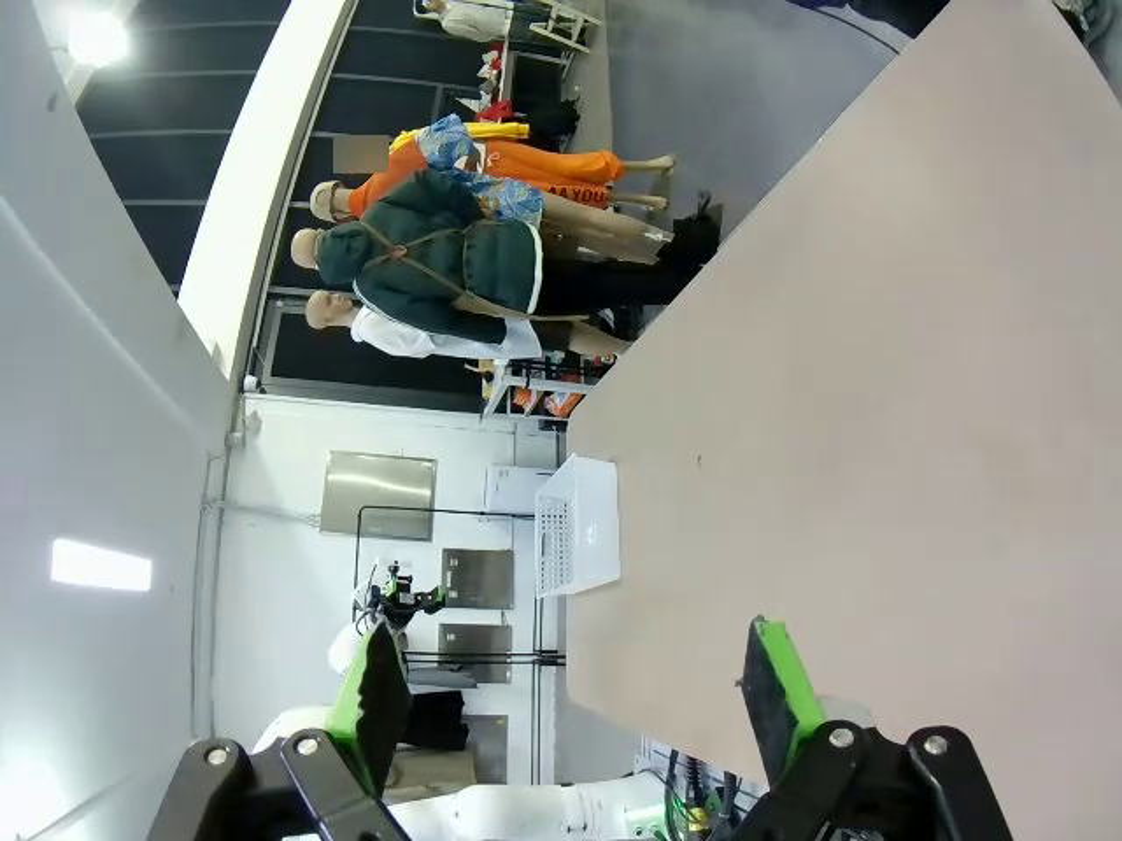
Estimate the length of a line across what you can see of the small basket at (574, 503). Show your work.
Actual size ≈ 24.5 cm
Opposite edges: (573, 456), (579, 591)
Apparent size = √((579 − 573)² + (591 − 456)²) = 135 px
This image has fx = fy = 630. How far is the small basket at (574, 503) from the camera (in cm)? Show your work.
Depth = focal length × actual size ÷ apparent size = 630 × 24.5 ÷ 135 = 114.3 cm
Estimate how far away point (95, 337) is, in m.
2.181
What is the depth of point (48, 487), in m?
1.889
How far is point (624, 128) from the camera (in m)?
3.666
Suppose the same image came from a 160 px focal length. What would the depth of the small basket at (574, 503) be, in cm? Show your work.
Depth = focal length × actual size ÷ apparent size = 160 × 24.5 ÷ 135 = 29.0 cm
